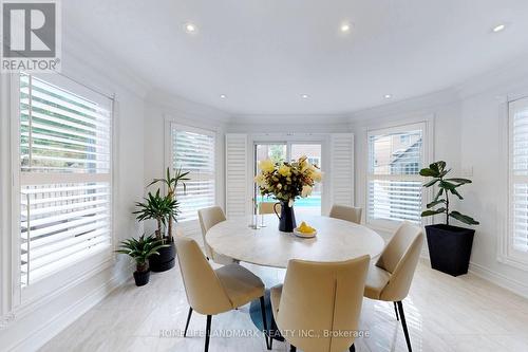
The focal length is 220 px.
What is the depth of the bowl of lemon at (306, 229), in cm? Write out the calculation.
Edge pixels: (293, 231), (316, 231)
Physical size ≈ 19.1 cm
Size in pixels = 316 − 293 = 23 px
Distance = focal length × physical size / size in pixels = 220 × 19.1 / 23 = 182.7 cm
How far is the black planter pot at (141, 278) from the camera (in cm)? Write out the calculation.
Edge pixels: (141, 271), (141, 286)
Physical size ≈ 17.2 cm
Size in pixels = 286 − 271 = 15 px
Distance = focal length × physical size / size in pixels = 220 × 17.2 / 15 = 252.3 cm
